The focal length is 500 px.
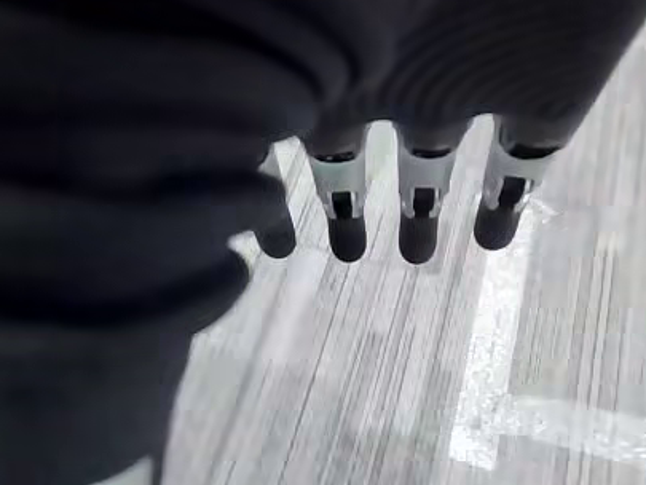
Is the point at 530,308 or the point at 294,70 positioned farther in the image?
the point at 530,308

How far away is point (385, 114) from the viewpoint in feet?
0.33

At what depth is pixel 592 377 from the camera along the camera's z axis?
1.786 ft

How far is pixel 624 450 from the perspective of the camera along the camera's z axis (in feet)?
1.65

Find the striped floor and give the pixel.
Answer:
[619,315]

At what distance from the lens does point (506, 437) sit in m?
0.52

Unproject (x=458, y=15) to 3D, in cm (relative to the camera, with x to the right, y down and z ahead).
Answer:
(1.8, -3.0, 7.1)

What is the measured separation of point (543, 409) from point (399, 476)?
0.18 m

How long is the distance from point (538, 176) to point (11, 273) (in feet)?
0.48

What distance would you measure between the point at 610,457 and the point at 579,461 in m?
0.03

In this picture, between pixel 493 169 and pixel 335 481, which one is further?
pixel 335 481

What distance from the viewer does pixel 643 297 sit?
0.59 metres

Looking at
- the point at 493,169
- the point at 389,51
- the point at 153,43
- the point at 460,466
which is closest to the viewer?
the point at 153,43

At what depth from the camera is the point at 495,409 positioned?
21.25 inches

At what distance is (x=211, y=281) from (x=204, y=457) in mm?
560

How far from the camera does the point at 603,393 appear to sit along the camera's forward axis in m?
0.54

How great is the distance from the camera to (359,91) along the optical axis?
0.09 metres

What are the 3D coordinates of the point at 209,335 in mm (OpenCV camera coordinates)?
(-142, 117, 624)
